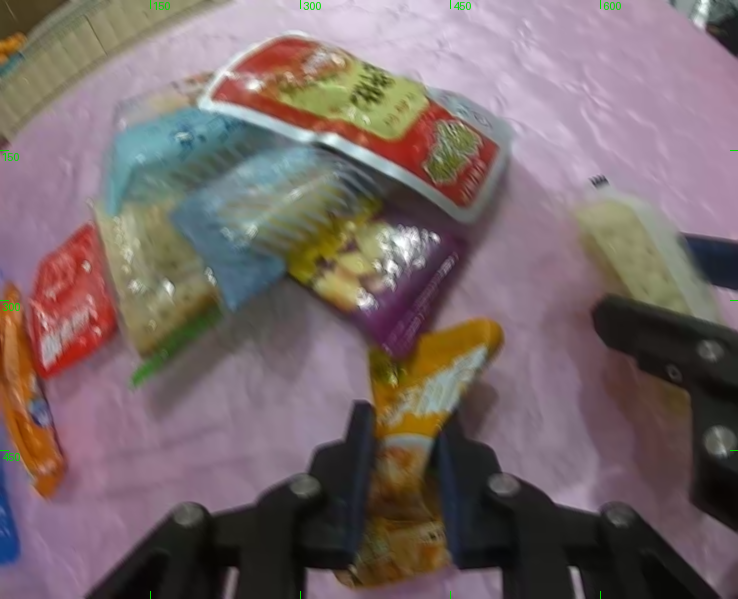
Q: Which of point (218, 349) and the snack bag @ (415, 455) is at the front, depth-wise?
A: the snack bag @ (415, 455)
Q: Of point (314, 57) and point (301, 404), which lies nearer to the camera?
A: point (301, 404)
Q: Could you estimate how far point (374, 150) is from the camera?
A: approx. 134mm
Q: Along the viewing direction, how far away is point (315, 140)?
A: approx. 136mm
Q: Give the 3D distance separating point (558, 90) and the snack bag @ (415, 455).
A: approx. 213mm
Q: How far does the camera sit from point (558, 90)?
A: approx. 184mm
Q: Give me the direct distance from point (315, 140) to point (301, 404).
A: approx. 97mm
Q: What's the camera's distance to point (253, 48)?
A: approx. 157mm
